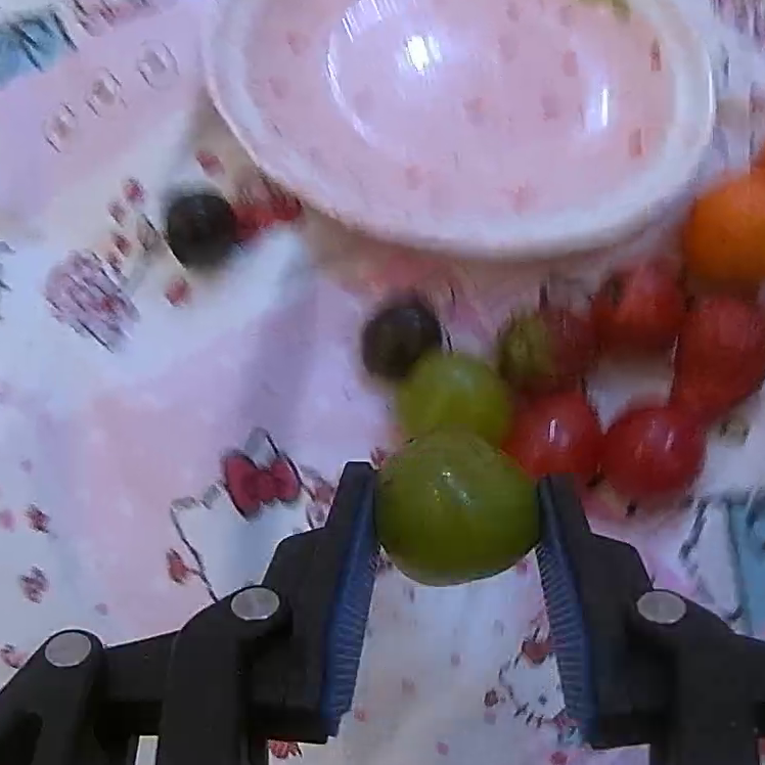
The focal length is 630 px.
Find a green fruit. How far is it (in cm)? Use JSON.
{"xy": [459, 518], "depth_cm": 10.4}
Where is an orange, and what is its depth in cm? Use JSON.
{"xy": [744, 231], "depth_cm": 19.6}
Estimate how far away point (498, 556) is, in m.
0.11
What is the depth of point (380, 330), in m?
0.18
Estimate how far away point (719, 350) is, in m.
0.18
